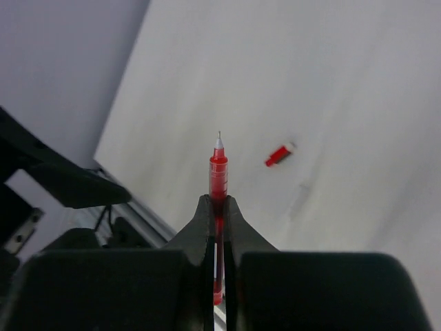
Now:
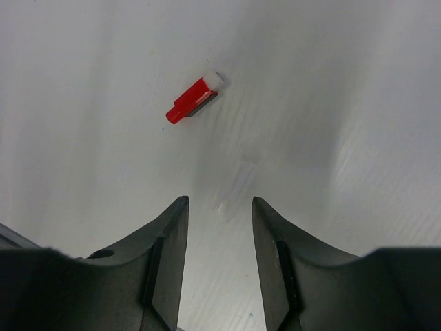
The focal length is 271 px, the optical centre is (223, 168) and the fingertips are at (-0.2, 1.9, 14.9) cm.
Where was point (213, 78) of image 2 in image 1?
[289, 145]
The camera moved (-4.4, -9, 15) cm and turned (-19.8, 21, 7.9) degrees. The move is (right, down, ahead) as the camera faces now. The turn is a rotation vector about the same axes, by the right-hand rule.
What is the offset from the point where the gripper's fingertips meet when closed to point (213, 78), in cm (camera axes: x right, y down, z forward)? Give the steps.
Same point in image 1: (289, 145)
Lens distortion: small
Without the rotation = (289, 145) rotated by (19.8, -21, -7.9) degrees = (178, 42)
Disparity in y = 42 - 78 = -36 px
Pixels from centre = 42 - 168 = -126 px
Depth = (focal length · move down - pixels from centre · move ahead) / disparity = (271 · (-9) - (-126) · 15) / (-36) = (-2439 - (-1890)) / (-36) = -549 / (-36) = 15.2 cm
Right of the camera = (x - centre x) · depth / focal length = (213 - 223) · 15.2 / 271 = -0.6 cm
Down from the camera = (y - centre y) · depth / focal length = (78 - 168) · 15.2 / 271 = -5.0 cm
From the fingertips = (right, down, depth) - fingertips = (-0.6, -5.0, 15.2) - (-0.2, 1.9, 14.9) = (-0.4, -6.9, 0.3) cm
Would closing now pinch that exact spot? no
